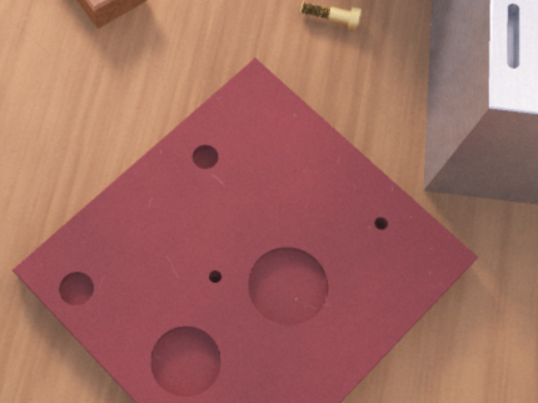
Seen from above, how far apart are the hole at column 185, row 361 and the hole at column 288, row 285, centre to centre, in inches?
1.9 inches.
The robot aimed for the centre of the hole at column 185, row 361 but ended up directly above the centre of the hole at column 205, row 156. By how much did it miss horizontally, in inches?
3.2 inches.
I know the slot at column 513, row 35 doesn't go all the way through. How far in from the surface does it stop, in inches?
0.2 inches.
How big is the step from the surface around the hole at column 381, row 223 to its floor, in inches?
0.3 inches.
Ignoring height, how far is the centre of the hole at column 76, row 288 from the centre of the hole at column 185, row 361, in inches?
1.9 inches.
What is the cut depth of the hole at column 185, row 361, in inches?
0.2 inches.
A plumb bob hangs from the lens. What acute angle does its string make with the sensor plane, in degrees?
69°.
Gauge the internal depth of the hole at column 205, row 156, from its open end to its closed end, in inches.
0.2 inches.
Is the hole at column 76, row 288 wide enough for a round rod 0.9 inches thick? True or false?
False.
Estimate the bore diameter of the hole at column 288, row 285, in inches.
1.2 inches.
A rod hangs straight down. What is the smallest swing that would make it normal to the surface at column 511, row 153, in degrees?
90°.
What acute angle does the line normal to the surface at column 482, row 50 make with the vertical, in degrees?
90°.
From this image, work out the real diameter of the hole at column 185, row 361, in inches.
1.0 inches.
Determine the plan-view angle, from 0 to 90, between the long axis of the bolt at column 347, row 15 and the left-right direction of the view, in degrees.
13°.
